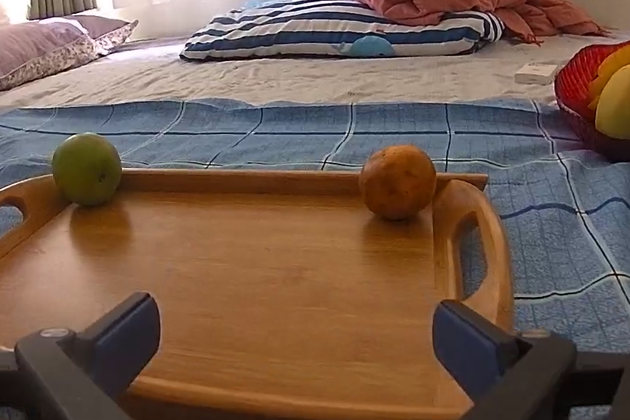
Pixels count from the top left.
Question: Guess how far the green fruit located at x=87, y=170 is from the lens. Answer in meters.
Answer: 0.404 m

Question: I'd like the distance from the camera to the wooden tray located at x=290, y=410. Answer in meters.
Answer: 0.185 m

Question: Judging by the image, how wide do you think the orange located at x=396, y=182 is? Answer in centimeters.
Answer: 5.2 cm

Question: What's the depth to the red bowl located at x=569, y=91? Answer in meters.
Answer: 0.549 m

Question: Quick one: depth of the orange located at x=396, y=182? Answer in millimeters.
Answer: 343 mm

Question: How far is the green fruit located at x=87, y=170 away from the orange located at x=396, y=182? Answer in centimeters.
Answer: 23.6 cm

